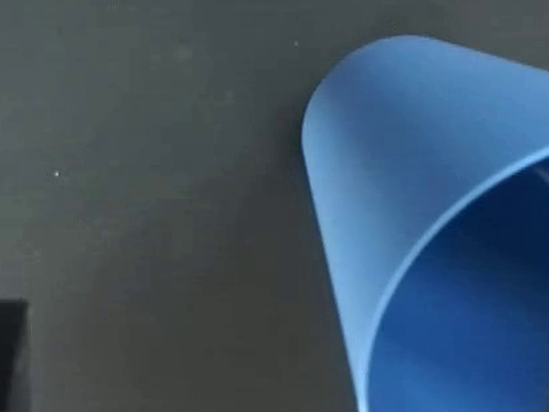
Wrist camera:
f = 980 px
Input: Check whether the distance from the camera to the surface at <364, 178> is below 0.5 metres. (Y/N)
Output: Y
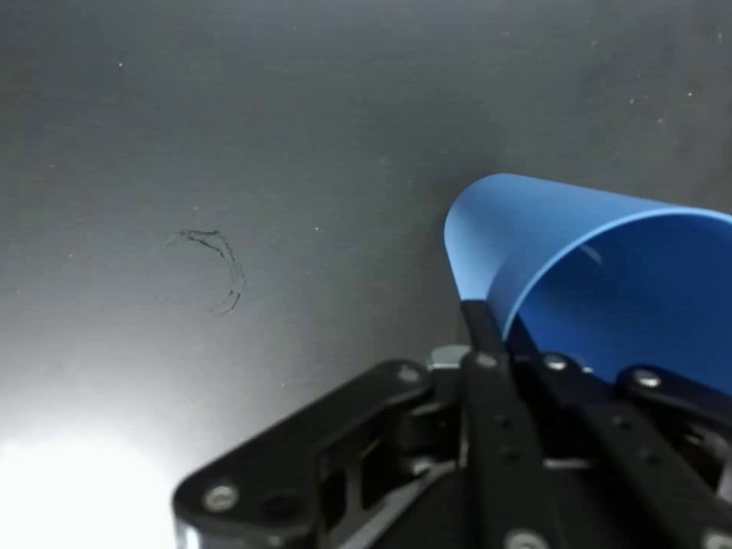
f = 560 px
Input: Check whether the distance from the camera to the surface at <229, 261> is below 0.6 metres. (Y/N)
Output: Y
